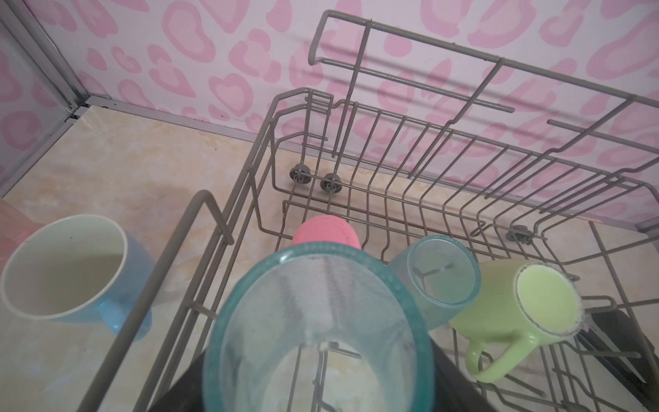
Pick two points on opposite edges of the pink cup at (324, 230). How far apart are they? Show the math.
Actual size ~ 5.1 cm
Opposite edges: (297, 229), (355, 232)
Size in the image = sqrt((355 - 297)**2 + (232 - 229)**2) = 58 px
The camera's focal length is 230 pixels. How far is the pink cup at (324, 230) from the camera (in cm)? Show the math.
Depth = focal length * actual size / size in the image = 230 * 5.1 / 58 = 20.2 cm
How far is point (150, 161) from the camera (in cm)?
36.5
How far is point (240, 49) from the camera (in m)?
0.333
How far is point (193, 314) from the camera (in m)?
0.156
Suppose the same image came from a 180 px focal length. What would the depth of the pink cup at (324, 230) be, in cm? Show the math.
Depth = focal length * actual size / size in the image = 180 * 5.1 / 58 = 15.8 cm
